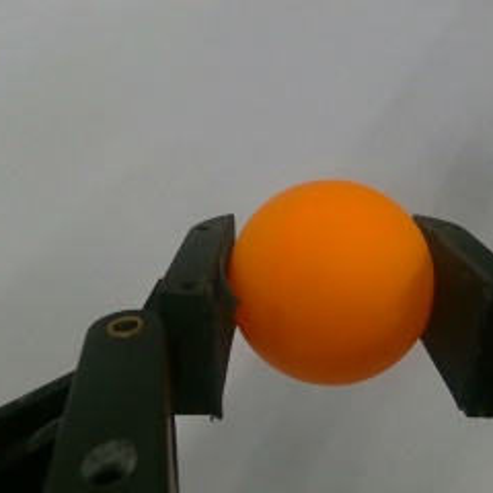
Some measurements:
(1) Would the orange ball go between two walls 1.9 cm apart?
Solution: No.
(2) If I'm looking through this camera, how far away is the orange ball? Report lengths in cm.
Solution: 8.4 cm.
